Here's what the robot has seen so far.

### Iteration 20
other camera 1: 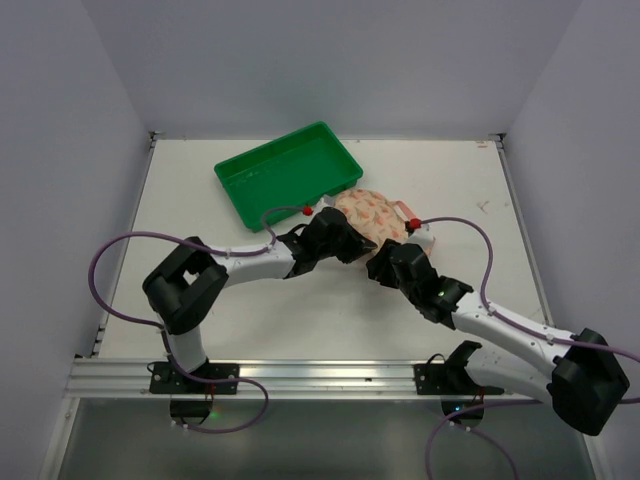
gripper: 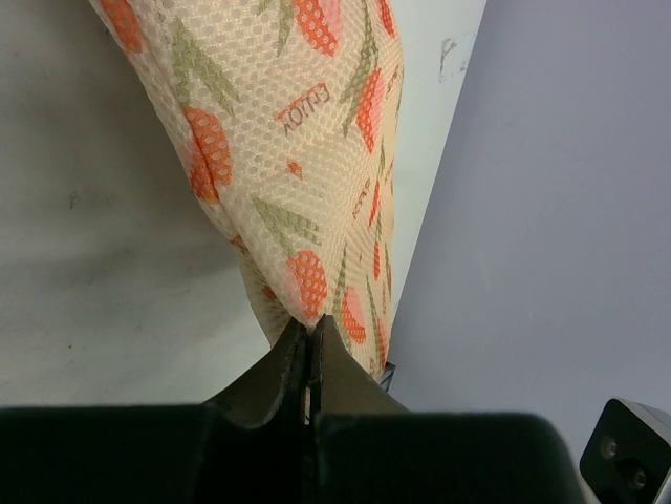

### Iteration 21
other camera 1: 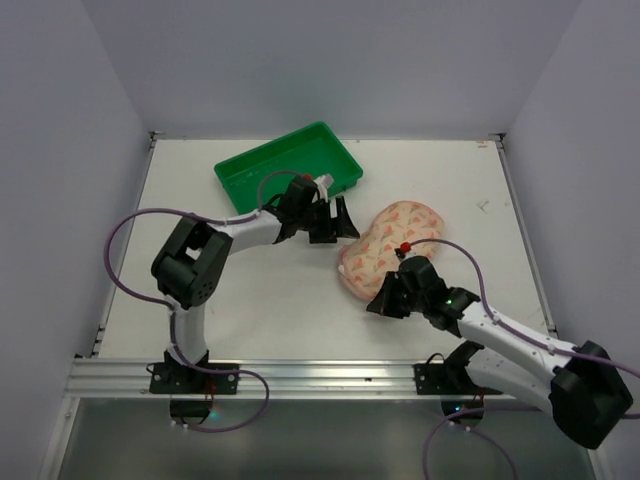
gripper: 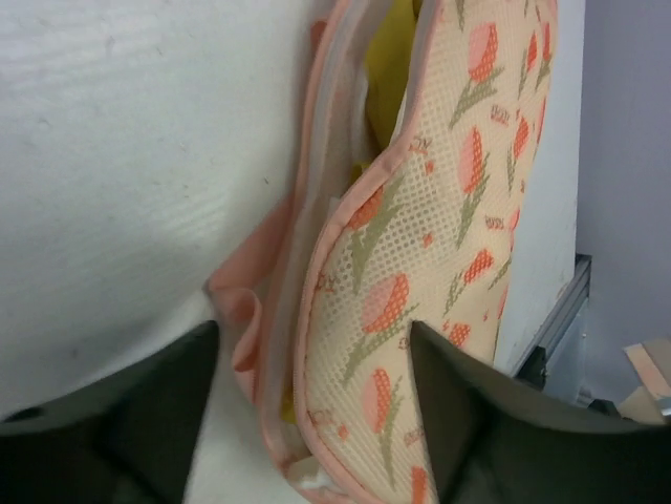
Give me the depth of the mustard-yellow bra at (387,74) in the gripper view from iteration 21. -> Roughly 18.6 centimetres

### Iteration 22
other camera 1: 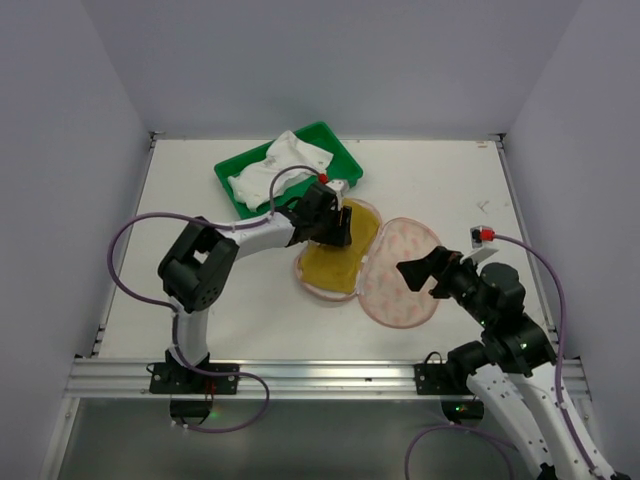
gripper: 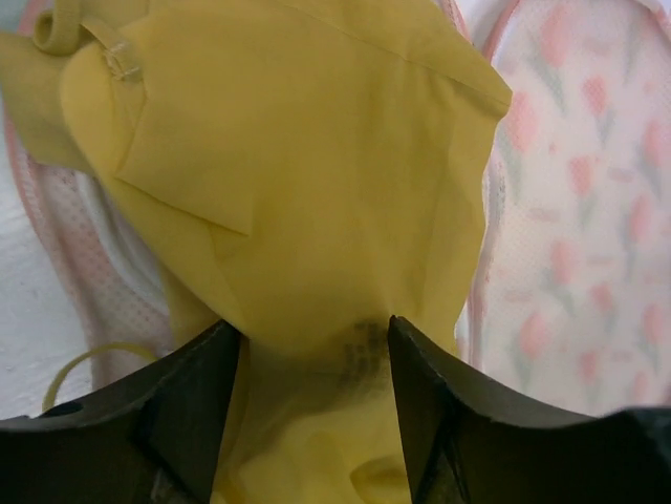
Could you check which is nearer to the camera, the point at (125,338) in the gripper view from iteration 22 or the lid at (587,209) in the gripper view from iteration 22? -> The point at (125,338) in the gripper view from iteration 22
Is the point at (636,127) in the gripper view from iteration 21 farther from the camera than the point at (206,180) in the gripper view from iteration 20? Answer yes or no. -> Yes
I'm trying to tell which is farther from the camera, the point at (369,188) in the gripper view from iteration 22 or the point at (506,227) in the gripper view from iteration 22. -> The point at (506,227) in the gripper view from iteration 22
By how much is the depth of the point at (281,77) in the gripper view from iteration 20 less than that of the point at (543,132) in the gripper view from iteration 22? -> 10.4 centimetres
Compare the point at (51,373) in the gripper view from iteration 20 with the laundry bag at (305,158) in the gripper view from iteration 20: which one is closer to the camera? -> The laundry bag at (305,158) in the gripper view from iteration 20
